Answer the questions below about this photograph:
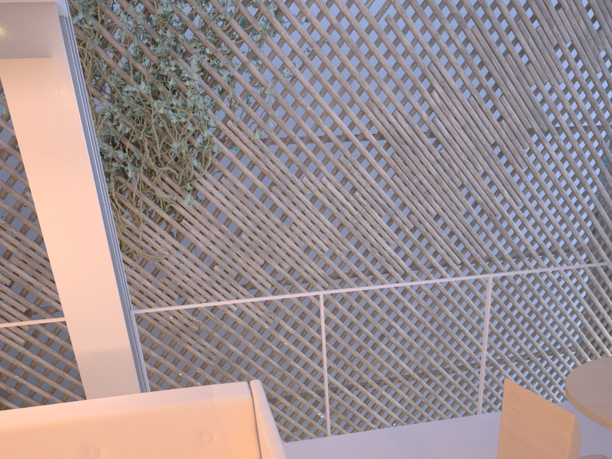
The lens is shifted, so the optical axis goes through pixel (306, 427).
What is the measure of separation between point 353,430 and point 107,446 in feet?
8.82

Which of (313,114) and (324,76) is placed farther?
(324,76)

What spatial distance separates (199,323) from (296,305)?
63 cm

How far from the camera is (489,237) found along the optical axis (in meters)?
3.32

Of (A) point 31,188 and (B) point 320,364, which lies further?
(B) point 320,364

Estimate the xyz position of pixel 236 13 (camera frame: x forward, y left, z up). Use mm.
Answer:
(2493, 353, 2098)

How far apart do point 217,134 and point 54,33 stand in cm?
175

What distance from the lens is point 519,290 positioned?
11.6 feet

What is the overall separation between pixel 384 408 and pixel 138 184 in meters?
2.09

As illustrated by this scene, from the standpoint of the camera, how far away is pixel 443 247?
10.6ft

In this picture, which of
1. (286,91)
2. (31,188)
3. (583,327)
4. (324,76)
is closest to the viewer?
(31,188)

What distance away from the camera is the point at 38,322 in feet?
4.55

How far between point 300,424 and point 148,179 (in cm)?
175

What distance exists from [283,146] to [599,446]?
227 cm

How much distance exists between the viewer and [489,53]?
9.42 feet

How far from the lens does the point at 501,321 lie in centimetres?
359

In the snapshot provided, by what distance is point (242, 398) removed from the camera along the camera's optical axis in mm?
1105

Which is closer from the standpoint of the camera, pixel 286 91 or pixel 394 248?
pixel 286 91

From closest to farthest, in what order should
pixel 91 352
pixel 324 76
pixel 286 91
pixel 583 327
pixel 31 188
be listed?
pixel 31 188
pixel 91 352
pixel 286 91
pixel 324 76
pixel 583 327

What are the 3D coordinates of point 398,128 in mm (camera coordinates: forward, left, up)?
(2873, -543, 1747)

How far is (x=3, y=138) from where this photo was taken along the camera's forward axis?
354cm

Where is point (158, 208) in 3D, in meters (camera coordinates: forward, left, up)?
(2.66, 0.80, 1.18)

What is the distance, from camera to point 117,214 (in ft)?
8.55
